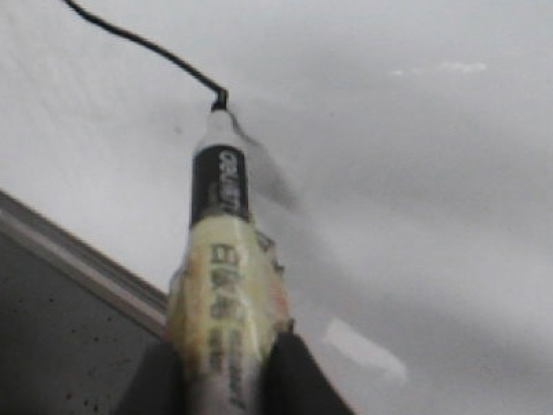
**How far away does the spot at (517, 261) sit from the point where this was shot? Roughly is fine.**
17 cm.

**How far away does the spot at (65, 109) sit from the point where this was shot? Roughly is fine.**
22 cm.

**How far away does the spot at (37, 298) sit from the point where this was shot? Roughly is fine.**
115 cm.

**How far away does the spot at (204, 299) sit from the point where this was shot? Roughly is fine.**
12 cm.

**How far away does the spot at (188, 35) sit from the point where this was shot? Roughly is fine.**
19 cm.

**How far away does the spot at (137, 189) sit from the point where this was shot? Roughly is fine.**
23 cm.

